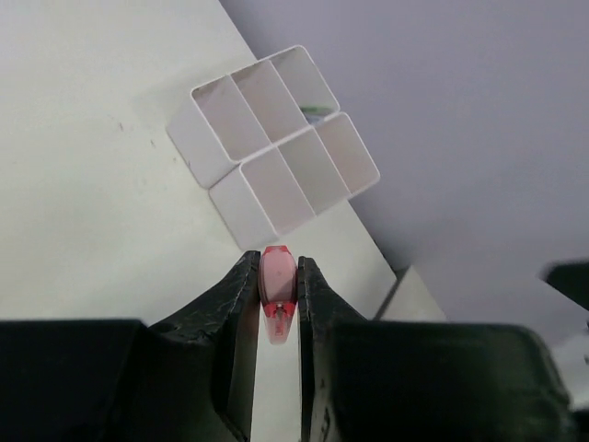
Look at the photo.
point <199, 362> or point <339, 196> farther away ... Point <339, 196>
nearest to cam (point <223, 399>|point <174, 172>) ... Point <223, 399>
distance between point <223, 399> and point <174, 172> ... 0.389 m
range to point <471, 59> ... 0.478 m
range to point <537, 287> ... 0.567 m
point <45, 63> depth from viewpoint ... 0.364 m
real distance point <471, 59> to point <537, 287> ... 0.364 m
